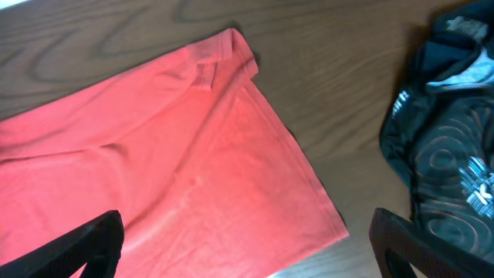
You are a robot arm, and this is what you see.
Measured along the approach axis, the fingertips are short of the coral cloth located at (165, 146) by 26.0 cm.
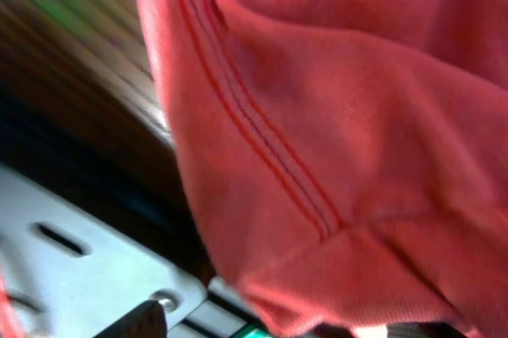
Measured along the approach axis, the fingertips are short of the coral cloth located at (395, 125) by 1.7 cm.
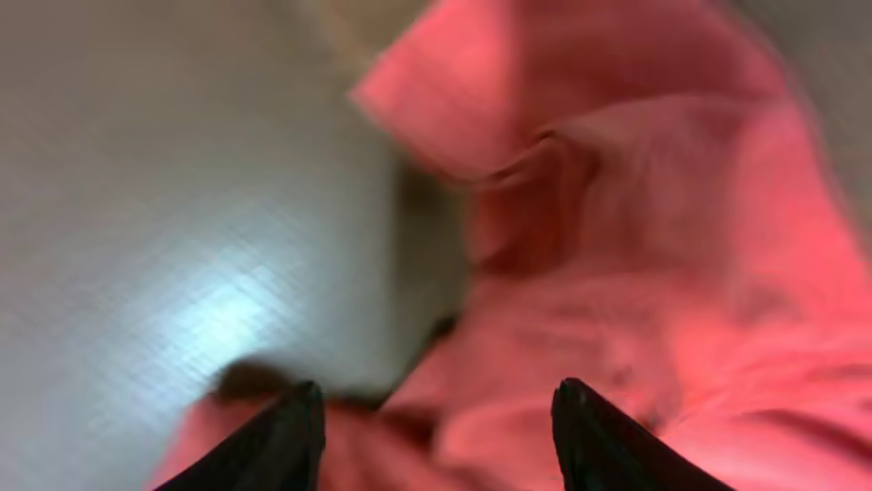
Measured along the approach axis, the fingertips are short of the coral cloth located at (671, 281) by 4.5 cm.
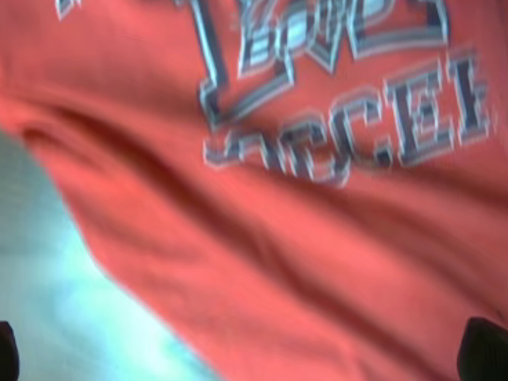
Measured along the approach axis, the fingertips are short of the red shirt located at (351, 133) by 19.1 cm.
